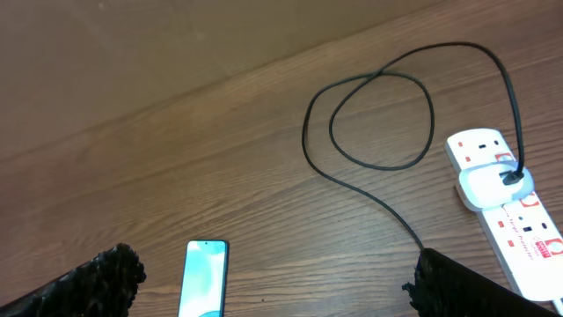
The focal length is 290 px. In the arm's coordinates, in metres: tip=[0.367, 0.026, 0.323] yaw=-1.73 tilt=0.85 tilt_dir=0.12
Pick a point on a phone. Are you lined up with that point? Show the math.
Phone: pixel (204, 281)
Going straight down, the gripper lands at: (352, 268)
Error right in the image ≈ -0.225 m
Error up in the image ≈ -0.019 m
Image right, in the arm's axes = (cos(yaw), sin(yaw)) = (cos(-1.73), sin(-1.73)) = (-0.159, -0.987)
Image up, in the arm's axes = (-sin(yaw), cos(yaw)) = (0.987, -0.159)
Move = error right · image right + error up · image up = -0.225 · (-0.159, -0.987) + (-0.019) · (0.987, -0.159) = (0.017, 0.225) m
Goal = tip + move = (0.367, 0.026) + (0.017, 0.225) = (0.384, 0.251) m
Length of the move = √(0.017² + 0.225²) = 0.226 m
Lined up (within 0.02 m)? 0.226 ≥ 0.02, so no
